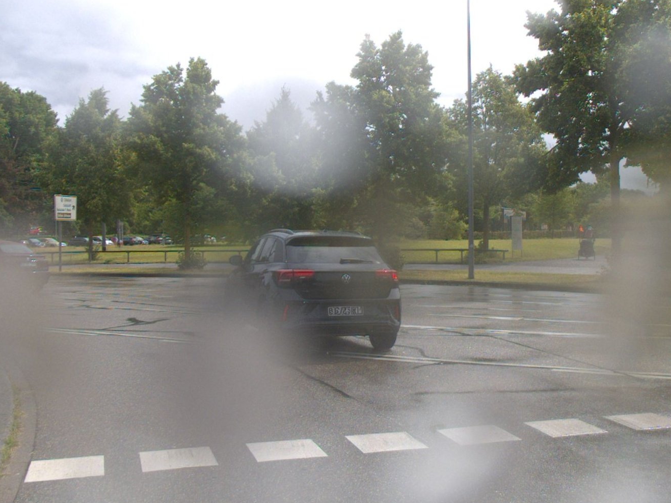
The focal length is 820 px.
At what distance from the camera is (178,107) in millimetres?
38376

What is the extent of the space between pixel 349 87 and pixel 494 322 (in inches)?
772

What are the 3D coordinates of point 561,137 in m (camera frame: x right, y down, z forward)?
(7.74, -3.72, 27.77)

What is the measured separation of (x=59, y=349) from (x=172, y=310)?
6.21 metres

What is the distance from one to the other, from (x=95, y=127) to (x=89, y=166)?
2340mm

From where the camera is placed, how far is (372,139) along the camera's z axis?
31.8 metres

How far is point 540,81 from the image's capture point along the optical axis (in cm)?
2619

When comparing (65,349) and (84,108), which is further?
(84,108)

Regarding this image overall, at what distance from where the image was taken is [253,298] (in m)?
9.79

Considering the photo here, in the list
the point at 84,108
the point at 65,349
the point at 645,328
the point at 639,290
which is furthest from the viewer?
the point at 84,108

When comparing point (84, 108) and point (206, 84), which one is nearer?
point (206, 84)

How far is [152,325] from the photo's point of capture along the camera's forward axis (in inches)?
563

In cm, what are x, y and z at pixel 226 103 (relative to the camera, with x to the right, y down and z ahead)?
(-512, -668, 3906)

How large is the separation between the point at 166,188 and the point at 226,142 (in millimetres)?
3936

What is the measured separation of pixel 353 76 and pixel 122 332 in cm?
2010

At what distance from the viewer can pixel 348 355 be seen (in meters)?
10.2

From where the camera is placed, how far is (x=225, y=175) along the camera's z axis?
37763mm

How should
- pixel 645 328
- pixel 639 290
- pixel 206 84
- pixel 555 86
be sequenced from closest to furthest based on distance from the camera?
pixel 645 328
pixel 639 290
pixel 555 86
pixel 206 84

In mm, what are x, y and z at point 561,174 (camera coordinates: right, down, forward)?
(7507, -2447, 26909)

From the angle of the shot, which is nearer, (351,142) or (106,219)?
(351,142)

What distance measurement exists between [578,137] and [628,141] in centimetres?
206

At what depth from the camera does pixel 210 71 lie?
38082 millimetres

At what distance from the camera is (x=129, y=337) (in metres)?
12.5
